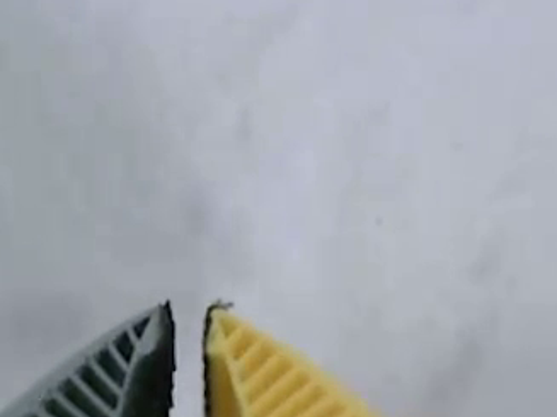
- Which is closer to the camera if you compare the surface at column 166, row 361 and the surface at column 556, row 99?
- the surface at column 166, row 361
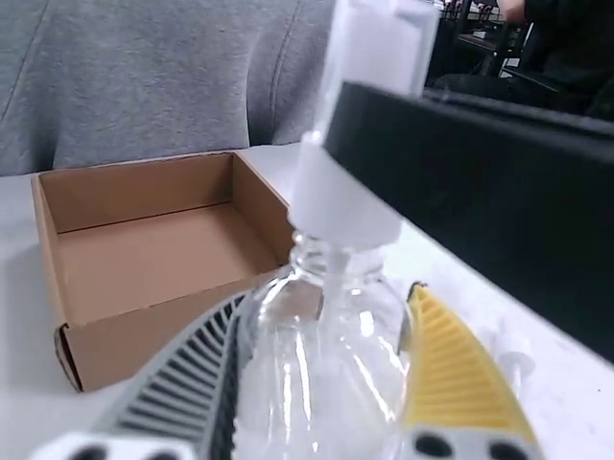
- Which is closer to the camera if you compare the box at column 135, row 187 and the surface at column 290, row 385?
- the surface at column 290, row 385
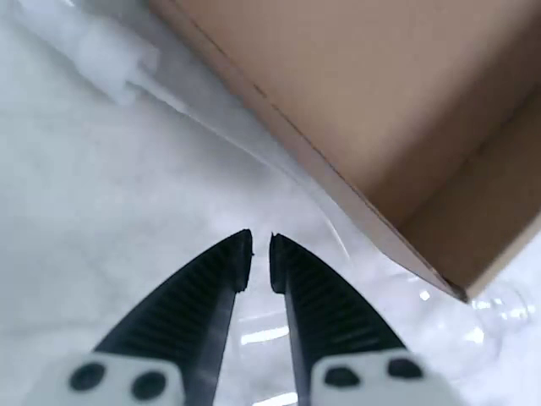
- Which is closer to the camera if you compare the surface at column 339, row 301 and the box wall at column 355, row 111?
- the surface at column 339, row 301
